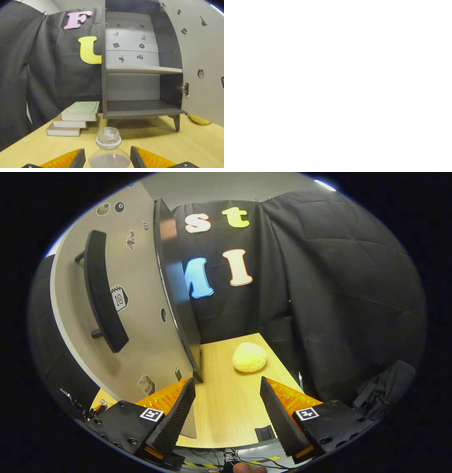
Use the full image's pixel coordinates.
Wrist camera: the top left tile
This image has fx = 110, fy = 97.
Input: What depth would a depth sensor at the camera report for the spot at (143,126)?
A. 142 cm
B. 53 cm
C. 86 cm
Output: B. 53 cm
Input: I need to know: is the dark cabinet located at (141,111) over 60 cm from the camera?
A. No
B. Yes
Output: A. No
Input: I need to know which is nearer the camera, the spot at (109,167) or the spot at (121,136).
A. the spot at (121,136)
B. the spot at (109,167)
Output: B. the spot at (109,167)
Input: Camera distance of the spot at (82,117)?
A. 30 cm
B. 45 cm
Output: B. 45 cm
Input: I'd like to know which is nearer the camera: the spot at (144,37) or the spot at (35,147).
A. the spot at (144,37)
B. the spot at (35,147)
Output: B. the spot at (35,147)
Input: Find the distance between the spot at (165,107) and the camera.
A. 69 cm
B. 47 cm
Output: B. 47 cm
